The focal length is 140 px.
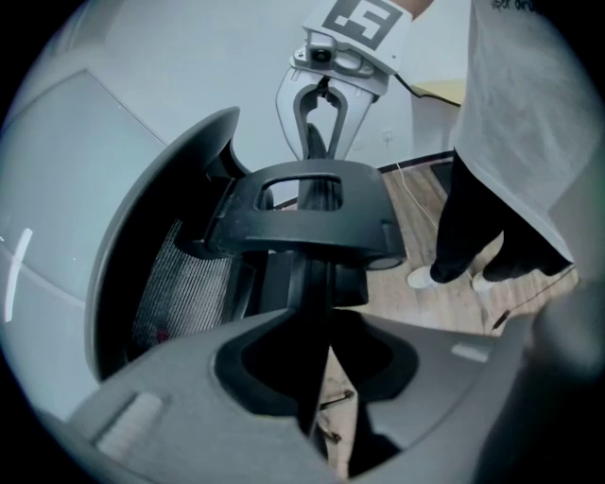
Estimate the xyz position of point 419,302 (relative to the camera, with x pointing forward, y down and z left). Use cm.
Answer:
(74.0, 39.7, -74.0)

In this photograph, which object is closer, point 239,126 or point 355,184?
point 355,184

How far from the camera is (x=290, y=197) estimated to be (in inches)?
61.12

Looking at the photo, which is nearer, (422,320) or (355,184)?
(355,184)

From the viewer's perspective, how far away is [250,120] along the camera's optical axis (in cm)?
80.9

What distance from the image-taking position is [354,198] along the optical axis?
0.094m

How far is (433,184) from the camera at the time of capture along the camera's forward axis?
992 mm

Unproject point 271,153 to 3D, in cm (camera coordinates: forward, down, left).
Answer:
(107.2, -73.8, 28.3)

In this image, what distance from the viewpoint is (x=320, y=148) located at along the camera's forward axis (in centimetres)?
15.1

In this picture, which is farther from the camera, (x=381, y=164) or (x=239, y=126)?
(x=381, y=164)

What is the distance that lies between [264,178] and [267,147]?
119.3 cm

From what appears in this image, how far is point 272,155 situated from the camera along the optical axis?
1.087 metres

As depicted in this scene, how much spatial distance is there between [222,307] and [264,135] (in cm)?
116.4

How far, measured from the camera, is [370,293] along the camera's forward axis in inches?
36.39

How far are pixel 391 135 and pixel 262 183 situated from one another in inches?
57.79

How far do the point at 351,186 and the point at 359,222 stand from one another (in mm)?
29

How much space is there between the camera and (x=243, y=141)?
0.948 metres

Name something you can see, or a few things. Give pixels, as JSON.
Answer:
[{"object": "headrest bracket", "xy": [307, 213]}]
